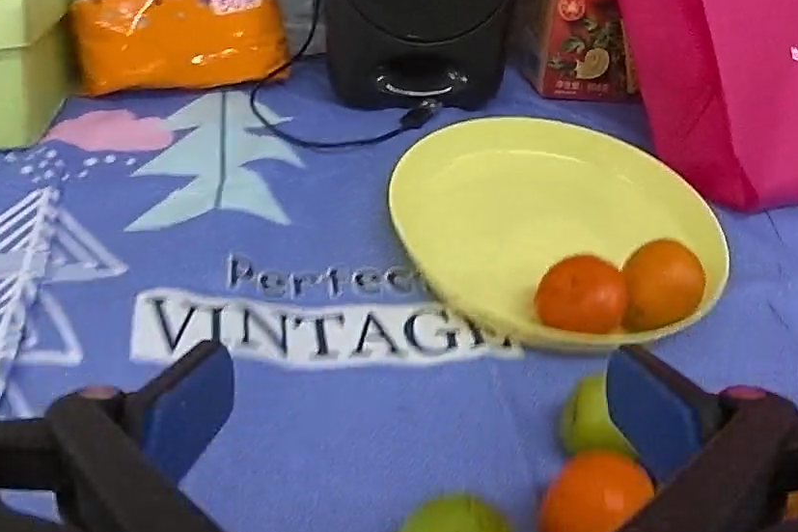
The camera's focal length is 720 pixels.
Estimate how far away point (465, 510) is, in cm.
20.4
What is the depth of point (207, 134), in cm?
42.8
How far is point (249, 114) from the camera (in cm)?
45.3
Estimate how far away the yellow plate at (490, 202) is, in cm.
37.9
